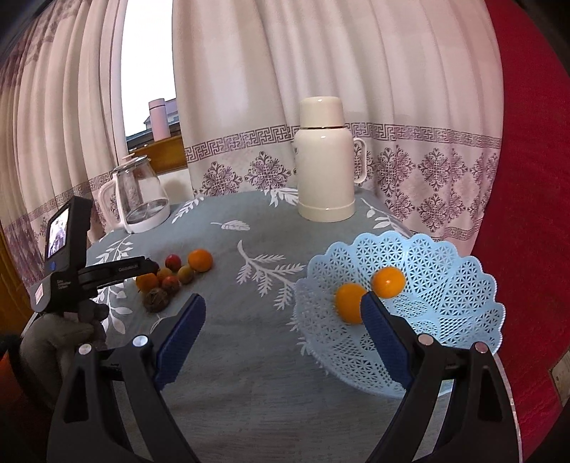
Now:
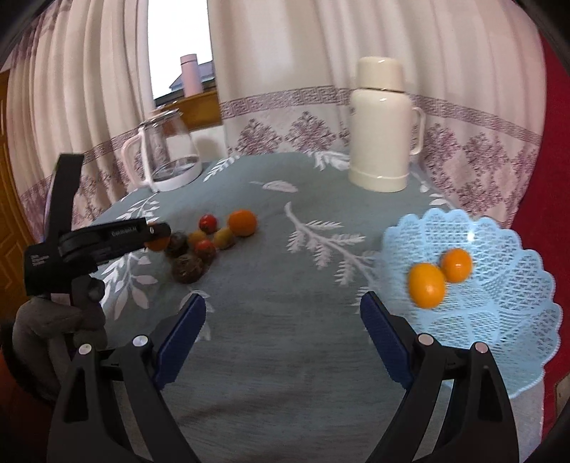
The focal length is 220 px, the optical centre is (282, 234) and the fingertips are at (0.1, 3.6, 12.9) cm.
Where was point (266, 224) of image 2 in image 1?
[220, 261]
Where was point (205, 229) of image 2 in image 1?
[170, 267]
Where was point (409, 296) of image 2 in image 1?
[339, 313]
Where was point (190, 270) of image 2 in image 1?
[158, 302]
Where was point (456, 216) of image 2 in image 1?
[388, 237]
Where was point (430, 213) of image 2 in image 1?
[360, 238]
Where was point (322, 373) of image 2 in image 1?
[260, 379]
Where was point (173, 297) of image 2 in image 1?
[145, 324]
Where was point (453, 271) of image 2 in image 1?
[383, 288]
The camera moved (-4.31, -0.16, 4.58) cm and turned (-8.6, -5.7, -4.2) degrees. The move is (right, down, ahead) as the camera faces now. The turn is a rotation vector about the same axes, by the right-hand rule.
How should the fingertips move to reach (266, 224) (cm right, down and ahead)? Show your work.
In image 1: (220, 261)
Lens distortion: too large to triangulate
Estimated depth ≈ 31.0 cm
Right of the camera = (x - centre x) · depth / focal length = (266 - 282) · 31.0 / 220 = -2.3 cm
Down from the camera = (y - centre y) · depth / focal length = (224 - 234) · 31.0 / 220 = -1.4 cm
From the fingertips = (right, down, depth) - fingertips = (-2.3, -1.4, 31.0) - (0.1, 3.6, 12.9) = (-2.4, -5.0, 18.1) cm
Between the fingers? no
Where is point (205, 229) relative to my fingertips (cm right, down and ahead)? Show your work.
In image 1: (170, 267)
Lens distortion: too large to triangulate
Estimated depth ≈ 30.4 cm
Right of the camera ≈ -11.1 cm
Down from the camera ≈ -0.7 cm
From the fingertips = (right, down, depth) - fingertips = (-11.1, -0.7, 30.4) - (0.1, 3.6, 12.9) = (-11.2, -4.3, 17.5) cm
Between the fingers? no
